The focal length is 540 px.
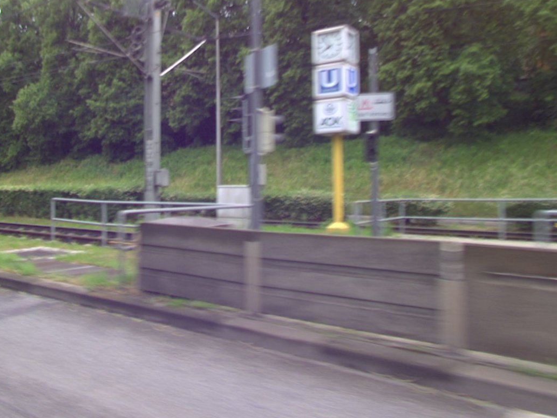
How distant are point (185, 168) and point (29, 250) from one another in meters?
25.6

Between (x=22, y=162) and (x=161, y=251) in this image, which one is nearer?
(x=161, y=251)

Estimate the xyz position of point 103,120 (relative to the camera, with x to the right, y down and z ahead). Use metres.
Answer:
(-12.41, -6.09, 36.82)

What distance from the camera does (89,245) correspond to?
9.70 metres

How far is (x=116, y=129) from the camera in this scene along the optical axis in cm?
3674

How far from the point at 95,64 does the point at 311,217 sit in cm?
2750

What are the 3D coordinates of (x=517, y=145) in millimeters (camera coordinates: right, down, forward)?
(11286, -3072, 28384)

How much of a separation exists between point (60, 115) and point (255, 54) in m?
37.9

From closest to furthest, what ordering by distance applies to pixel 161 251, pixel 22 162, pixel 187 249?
pixel 161 251 → pixel 187 249 → pixel 22 162

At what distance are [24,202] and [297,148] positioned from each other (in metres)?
18.2

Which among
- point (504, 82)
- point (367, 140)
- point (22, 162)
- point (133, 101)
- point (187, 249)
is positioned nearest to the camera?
point (187, 249)

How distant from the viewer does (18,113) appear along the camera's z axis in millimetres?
38438

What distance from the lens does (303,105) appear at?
106ft

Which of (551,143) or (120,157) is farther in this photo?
(120,157)

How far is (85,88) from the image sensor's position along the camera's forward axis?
126 ft

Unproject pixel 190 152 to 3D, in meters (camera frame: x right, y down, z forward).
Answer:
(-6.00, -3.71, 36.17)

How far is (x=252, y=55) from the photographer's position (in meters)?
7.96

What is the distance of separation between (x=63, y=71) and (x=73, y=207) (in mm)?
28507

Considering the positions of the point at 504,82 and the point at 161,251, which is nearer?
the point at 161,251

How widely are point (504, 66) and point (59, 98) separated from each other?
100.0 feet

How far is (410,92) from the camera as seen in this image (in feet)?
95.6

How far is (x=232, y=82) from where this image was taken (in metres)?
34.7

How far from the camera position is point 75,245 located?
9524 millimetres
